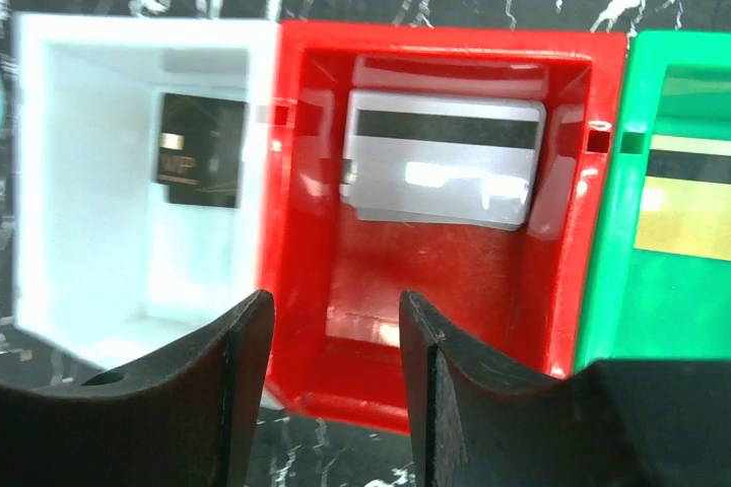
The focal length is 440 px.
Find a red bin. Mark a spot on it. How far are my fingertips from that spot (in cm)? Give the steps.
Where the fingertips would meet: pixel (332, 300), depth ≈ 14.9 cm
Red bin: pixel (500, 278), depth ≈ 22.8 cm
Ahead = object depth − fingertip depth = 22.8 − 14.9 = 7.9 cm
Right of the fingertips ≈ 8.2 cm
Down from the fingertips ≈ -0.2 cm
Distance = √(ahead² + right² + down²) = √(7.9² + 8.2² + (-0.2)²) = 11.4 cm
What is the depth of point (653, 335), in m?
0.215
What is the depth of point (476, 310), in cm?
23.3
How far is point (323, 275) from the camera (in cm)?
22.9
